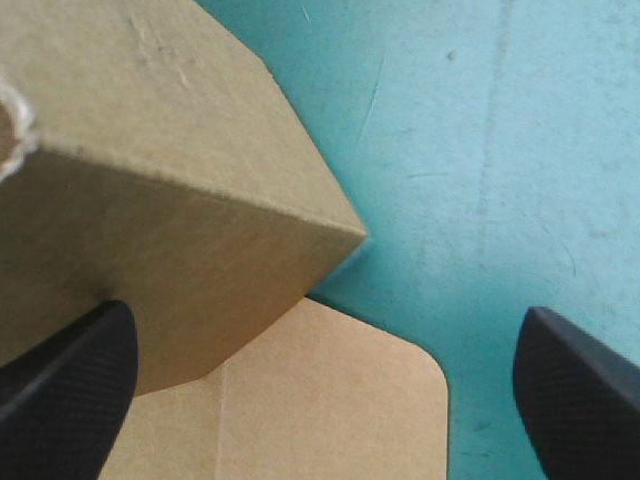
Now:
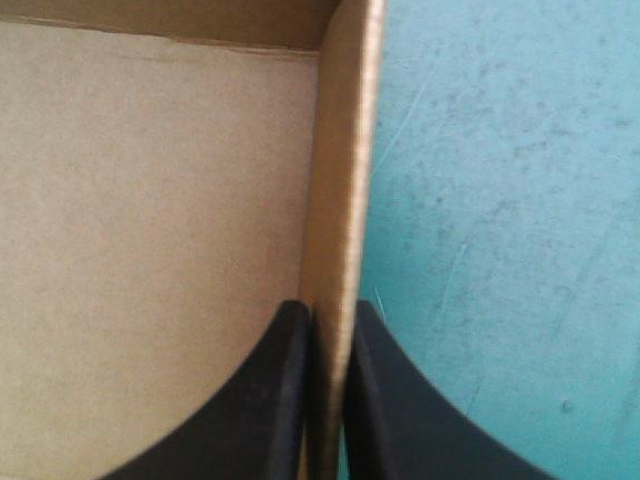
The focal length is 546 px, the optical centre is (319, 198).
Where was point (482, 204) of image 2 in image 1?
out of view
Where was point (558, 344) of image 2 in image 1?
[437, 11]
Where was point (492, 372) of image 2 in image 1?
[391, 43]
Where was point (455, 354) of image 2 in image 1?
[363, 37]
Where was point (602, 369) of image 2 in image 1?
[475, 22]
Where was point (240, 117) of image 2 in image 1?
out of view
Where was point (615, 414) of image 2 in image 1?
[492, 54]
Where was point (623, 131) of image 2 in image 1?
out of view
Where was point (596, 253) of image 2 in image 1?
out of view
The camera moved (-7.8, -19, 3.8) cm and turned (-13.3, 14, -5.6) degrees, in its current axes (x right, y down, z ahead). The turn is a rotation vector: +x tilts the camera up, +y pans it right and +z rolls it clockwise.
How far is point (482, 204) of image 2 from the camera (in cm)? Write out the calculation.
In image 1: out of view, so can't triangulate
Estimated depth ≈ 19.0 cm
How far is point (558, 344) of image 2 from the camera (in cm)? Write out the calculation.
In image 1: (437, 11)
Lens distortion: small
Without the rotation = (437, 11) rotated by (13.3, -14, 5.6) degrees = (333, -131)
Disparity in y = -131 - 344 = -475 px
Pixels from centre = -131 - 198 = -329 px
Depth = (focal length × move down - pixels from centre × move ahead) / disparity = (546 × (-19) - (-329) × 3.8) / (-475) = (-10374 - (-1250.2)) / (-475) = -9123.8 / (-475) = 19.2 cm
